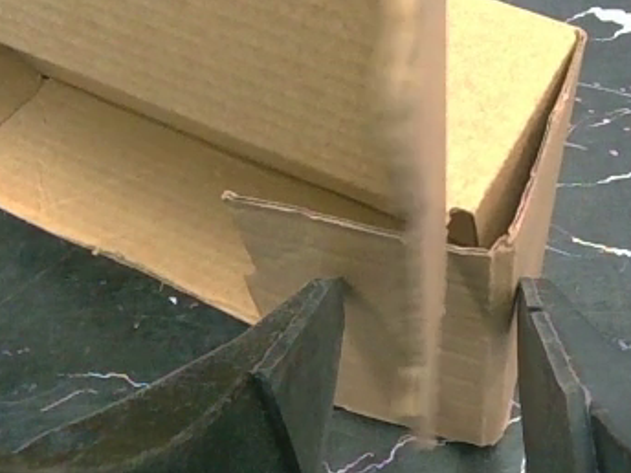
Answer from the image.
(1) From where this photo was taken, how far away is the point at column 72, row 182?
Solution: The distance between the lens and the point at column 72, row 182 is 8.7 in.
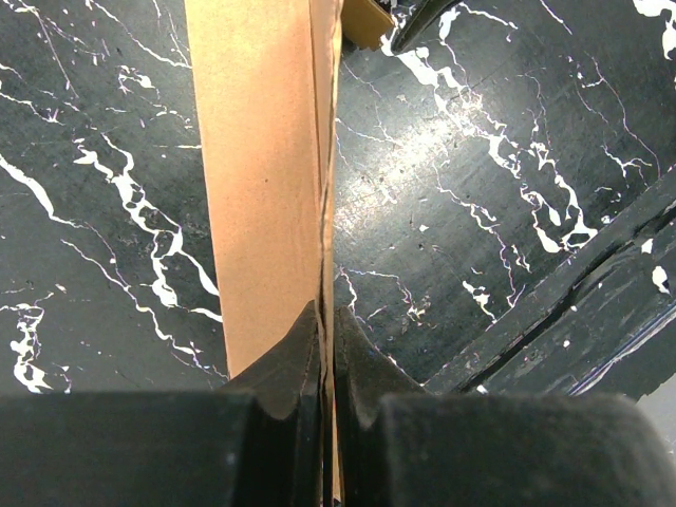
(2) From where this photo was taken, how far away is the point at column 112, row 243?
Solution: The distance between the lens and the point at column 112, row 243 is 11.3 in.
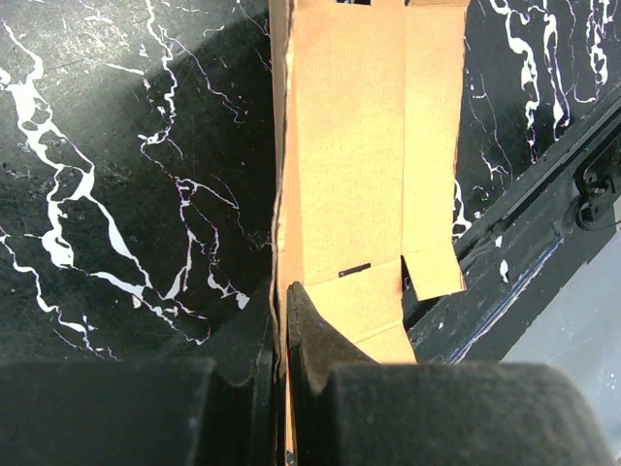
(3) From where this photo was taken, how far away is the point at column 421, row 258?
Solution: The distance between the lens and the point at column 421, row 258 is 13.0 in.
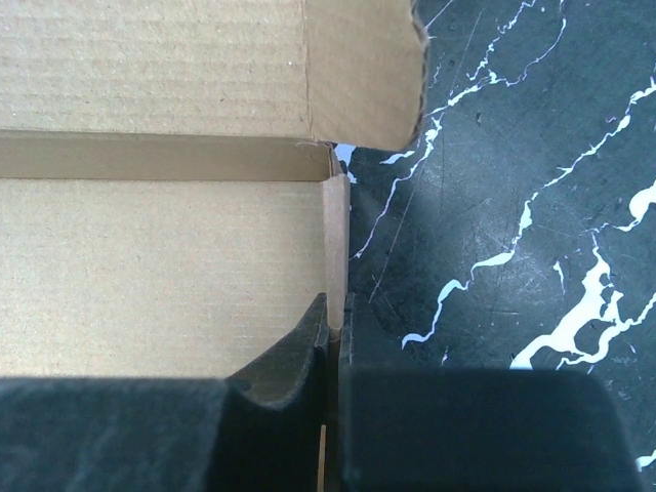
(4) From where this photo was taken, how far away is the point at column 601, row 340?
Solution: The distance between the lens and the point at column 601, row 340 is 5.7 in.
